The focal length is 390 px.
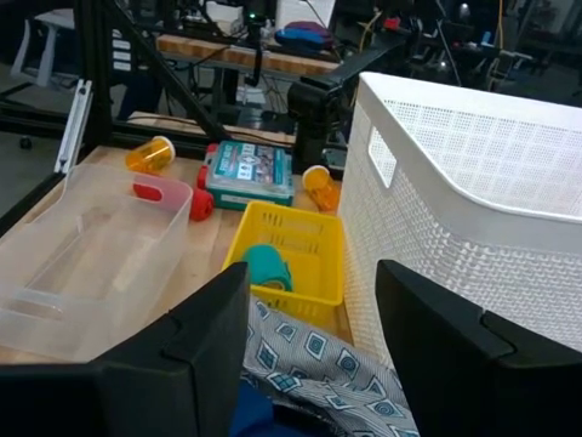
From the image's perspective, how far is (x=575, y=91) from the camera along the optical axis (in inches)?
150.78

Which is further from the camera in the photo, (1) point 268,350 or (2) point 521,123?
(2) point 521,123

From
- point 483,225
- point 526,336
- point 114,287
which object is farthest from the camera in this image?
point 114,287

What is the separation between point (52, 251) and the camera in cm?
42.7

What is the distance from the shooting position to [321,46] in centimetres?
150.4

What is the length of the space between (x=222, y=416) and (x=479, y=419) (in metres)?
0.045

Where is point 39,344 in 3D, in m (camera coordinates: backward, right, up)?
(-0.321, -0.209, -0.104)

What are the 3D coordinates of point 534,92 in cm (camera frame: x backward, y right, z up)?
(-392.1, 240.1, 123.9)

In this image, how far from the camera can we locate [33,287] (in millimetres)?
381

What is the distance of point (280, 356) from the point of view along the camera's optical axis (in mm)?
294

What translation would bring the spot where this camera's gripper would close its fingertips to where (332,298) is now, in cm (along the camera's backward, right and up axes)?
(-28.0, 3.3, -5.9)

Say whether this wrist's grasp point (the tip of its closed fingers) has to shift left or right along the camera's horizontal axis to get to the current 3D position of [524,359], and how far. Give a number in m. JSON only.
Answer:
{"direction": "right", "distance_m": 0.026}

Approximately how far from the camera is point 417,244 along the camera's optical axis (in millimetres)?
258

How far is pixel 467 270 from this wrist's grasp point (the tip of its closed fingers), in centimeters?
14.7

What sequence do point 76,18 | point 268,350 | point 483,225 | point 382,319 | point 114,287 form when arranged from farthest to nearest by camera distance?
point 76,18 > point 114,287 > point 268,350 > point 483,225 > point 382,319

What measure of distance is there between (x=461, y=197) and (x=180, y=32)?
1.668 meters

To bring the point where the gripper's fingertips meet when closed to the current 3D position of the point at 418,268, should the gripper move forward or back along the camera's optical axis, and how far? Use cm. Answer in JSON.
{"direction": "forward", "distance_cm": 14.7}

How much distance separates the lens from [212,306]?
0.076 metres

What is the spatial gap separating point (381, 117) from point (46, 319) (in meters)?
0.318

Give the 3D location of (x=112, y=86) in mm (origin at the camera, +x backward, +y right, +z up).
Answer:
(-643, -295, 217)

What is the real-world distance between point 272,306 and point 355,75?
0.470m

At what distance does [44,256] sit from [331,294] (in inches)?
12.22

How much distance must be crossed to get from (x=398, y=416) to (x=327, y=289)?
0.572ft

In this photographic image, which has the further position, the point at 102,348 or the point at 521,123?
the point at 521,123

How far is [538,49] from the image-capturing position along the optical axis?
3.786 m

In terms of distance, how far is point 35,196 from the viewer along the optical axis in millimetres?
509

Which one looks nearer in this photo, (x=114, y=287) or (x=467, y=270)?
(x=467, y=270)
